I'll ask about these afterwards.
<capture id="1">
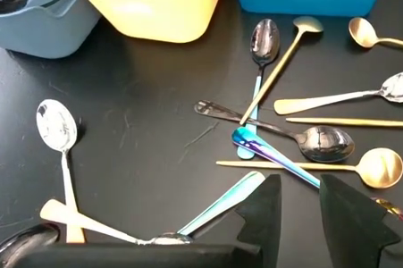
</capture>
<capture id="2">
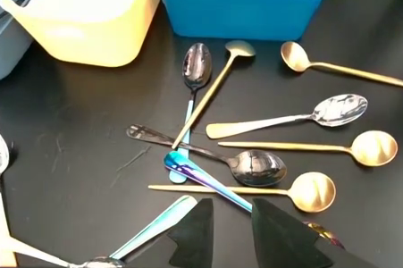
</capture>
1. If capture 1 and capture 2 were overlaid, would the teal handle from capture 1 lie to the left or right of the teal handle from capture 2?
right
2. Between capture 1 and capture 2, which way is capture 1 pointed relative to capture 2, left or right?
left
